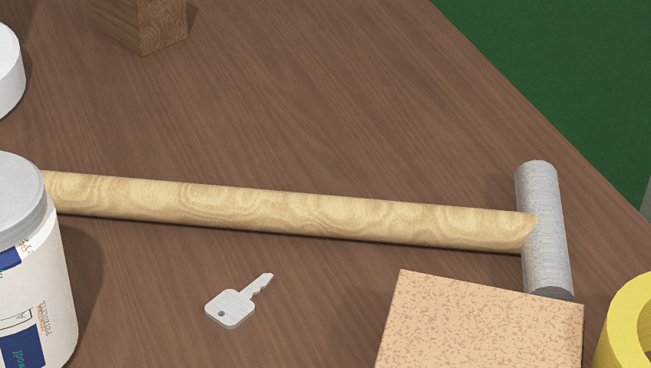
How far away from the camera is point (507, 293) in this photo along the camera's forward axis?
507 millimetres

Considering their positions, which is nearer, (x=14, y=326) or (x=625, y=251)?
(x=14, y=326)

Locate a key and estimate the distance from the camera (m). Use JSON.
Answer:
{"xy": [236, 303], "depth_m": 0.531}

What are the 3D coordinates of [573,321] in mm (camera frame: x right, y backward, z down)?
(126, -493, 70)

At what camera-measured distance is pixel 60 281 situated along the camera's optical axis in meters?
0.466

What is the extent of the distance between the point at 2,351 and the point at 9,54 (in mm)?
269

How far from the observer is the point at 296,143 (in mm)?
649

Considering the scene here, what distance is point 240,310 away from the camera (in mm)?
527

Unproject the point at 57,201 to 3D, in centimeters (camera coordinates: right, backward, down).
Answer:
(-15.8, -57.1, 1.0)

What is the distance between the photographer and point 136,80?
702 mm

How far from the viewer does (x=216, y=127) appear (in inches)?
26.00

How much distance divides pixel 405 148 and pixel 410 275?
0.154 m

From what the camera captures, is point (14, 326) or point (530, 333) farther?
point (530, 333)

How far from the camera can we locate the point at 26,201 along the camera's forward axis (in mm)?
432

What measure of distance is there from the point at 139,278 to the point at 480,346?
19.7 cm

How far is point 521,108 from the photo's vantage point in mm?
690

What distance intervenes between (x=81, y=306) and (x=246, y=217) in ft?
0.346

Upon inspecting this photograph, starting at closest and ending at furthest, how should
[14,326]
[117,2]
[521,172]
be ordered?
1. [14,326]
2. [521,172]
3. [117,2]
